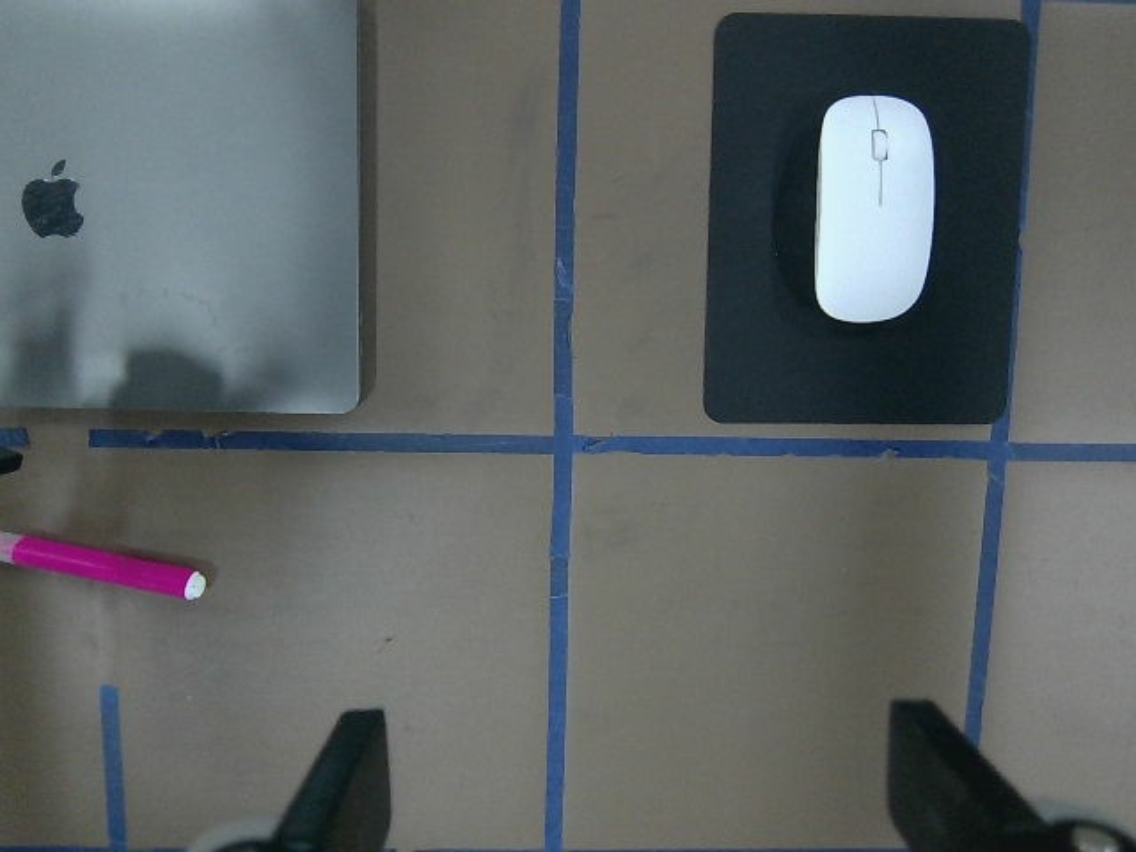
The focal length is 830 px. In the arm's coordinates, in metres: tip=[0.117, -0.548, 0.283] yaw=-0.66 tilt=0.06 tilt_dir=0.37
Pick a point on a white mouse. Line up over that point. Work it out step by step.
White mouse: pixel (874, 206)
Going straight down, the gripper lands at: (580, 500)
Offset right in the image ≈ 0.145 m
Offset up in the image ≈ 0.147 m
Image right, in the arm's axes = (cos(yaw), sin(yaw)) = (cos(-0.66), sin(-0.66)) = (0.790, -0.613)
Image up, in the arm's axes = (-sin(yaw), cos(yaw)) = (0.613, 0.790)
Move = offset right × image right + offset up × image up = 0.145 × (0.790, -0.613) + 0.147 × (0.613, 0.790) = (0.205, 0.027) m
Target = tip + move = (0.117, -0.548) + (0.205, 0.027) = (0.322, -0.521) m
Length of the move = √(0.205² + 0.027²) = 0.207 m
Lined up to begin with (within 0.02 m)? 0.207 ≥ 0.02, so no
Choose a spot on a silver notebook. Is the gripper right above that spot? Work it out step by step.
Silver notebook: pixel (178, 197)
Going straight down, the gripper lands at: (580, 500)
Offset right in the image ≈ -0.198 m
Offset up in the image ≈ 0.161 m
Image right, in the arm's axes = (cos(yaw), sin(yaw)) = (cos(-0.66), sin(-0.66)) = (0.790, -0.613)
Image up, in the arm's axes = (-sin(yaw), cos(yaw)) = (0.613, 0.790)
Move = offset right × image right + offset up × image up = -0.198 × (0.790, -0.613) + 0.161 × (0.613, 0.790) = (-0.058, 0.249) m
Target = tip + move = (0.117, -0.548) + (-0.058, 0.249) = (0.059, -0.299) m
Length of the move = √((-0.058)² + 0.249²) = 0.256 m
Lined up (within 0.02 m)? 0.256 ≥ 0.02, so no
